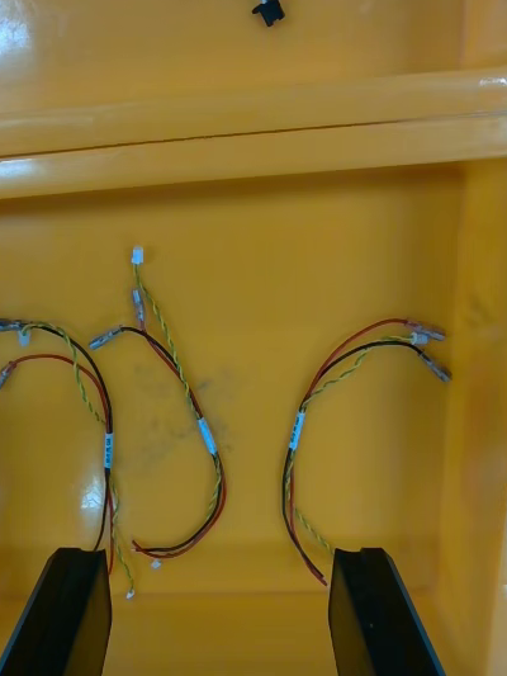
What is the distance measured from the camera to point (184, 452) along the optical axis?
0.301 metres

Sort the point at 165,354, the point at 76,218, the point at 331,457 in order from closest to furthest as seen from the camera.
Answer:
the point at 76,218 < the point at 165,354 < the point at 331,457

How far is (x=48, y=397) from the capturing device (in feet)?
0.944

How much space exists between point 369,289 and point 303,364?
0.054 metres

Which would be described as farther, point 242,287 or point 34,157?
point 242,287

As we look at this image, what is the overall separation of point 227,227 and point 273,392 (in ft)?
0.317

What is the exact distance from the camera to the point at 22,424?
29.4 centimetres

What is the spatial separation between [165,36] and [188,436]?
21.2 centimetres

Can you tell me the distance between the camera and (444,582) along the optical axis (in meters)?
0.325

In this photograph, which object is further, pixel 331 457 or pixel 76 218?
pixel 331 457

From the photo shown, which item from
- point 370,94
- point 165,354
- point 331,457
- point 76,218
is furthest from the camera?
point 331,457

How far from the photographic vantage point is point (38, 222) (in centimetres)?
25.2

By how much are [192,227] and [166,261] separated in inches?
0.89

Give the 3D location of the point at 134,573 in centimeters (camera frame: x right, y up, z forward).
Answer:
(-7.9, -15.7, 33.3)

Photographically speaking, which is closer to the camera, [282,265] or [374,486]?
[282,265]

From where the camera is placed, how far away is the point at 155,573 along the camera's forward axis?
0.333 meters

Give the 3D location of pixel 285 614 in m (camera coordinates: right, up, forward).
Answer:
(0.021, -0.179, 0.329)

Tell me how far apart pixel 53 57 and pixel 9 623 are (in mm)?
346

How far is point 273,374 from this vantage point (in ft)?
0.932

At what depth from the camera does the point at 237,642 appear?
313mm

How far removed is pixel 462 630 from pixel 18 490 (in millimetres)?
279

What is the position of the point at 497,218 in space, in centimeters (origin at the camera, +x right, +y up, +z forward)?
(10.7, 5.3, 22.4)

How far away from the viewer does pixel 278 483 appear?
310 mm
